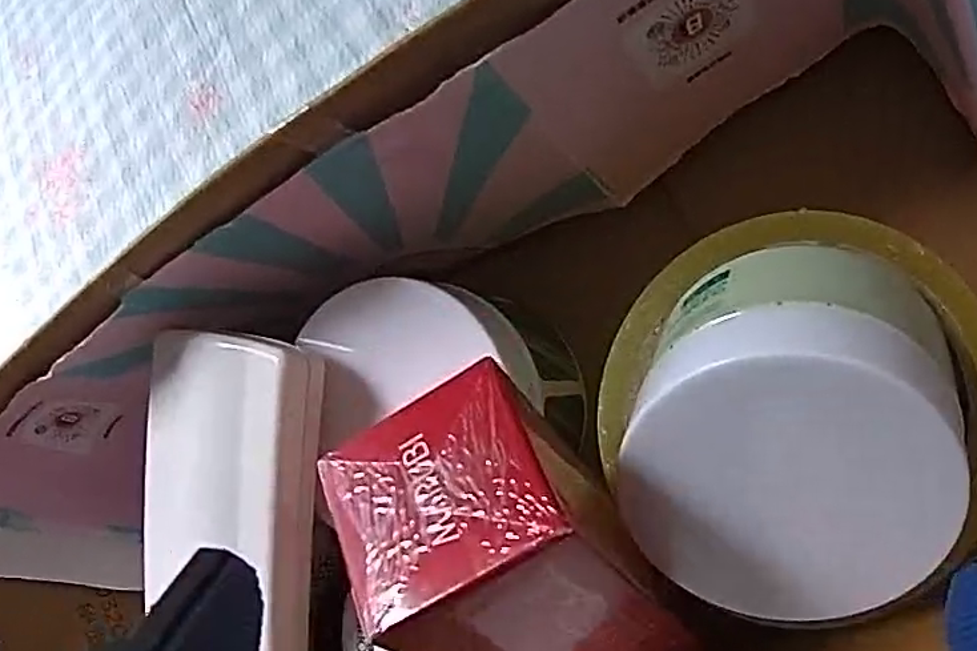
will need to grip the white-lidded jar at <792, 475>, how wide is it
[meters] ~0.062 m
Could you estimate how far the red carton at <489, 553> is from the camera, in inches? ~5.3 in
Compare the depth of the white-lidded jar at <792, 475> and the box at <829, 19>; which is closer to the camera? the white-lidded jar
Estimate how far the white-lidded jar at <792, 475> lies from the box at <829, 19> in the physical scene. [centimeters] ~12.0 cm
